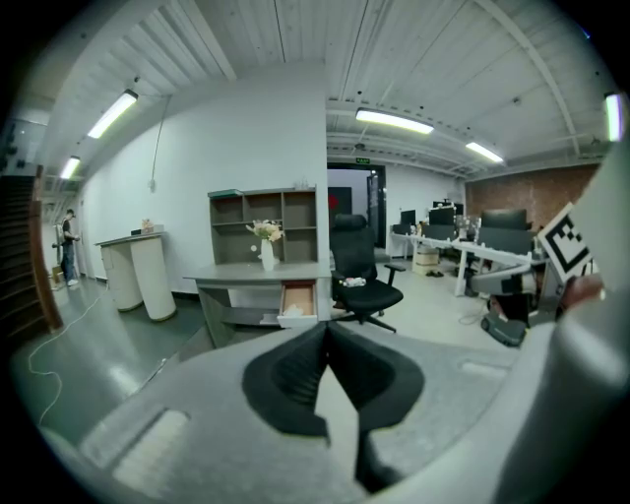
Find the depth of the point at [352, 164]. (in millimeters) 3509 mm, roughly.
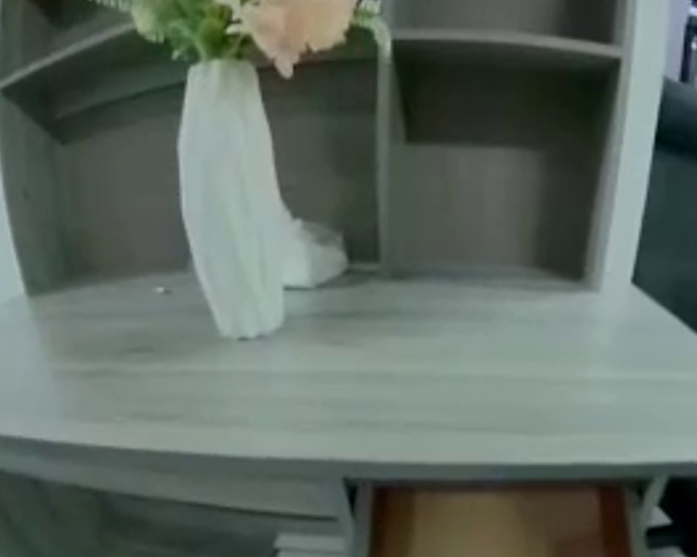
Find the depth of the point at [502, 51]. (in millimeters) 414 mm, roughly.
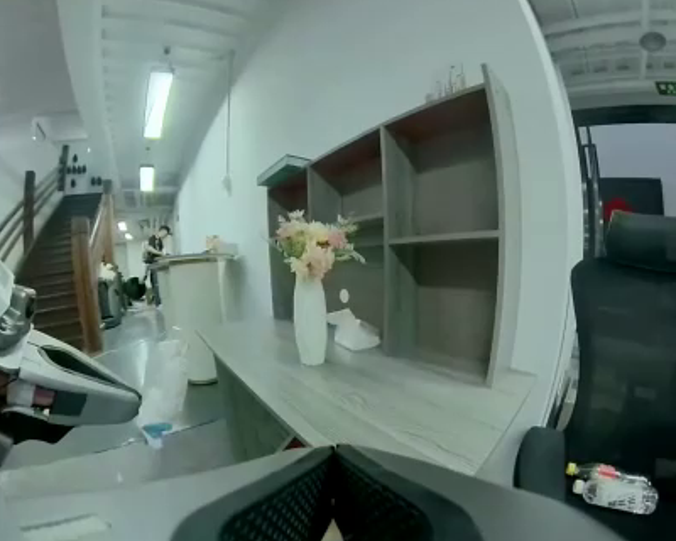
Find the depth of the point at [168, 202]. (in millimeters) 4099 mm, roughly.
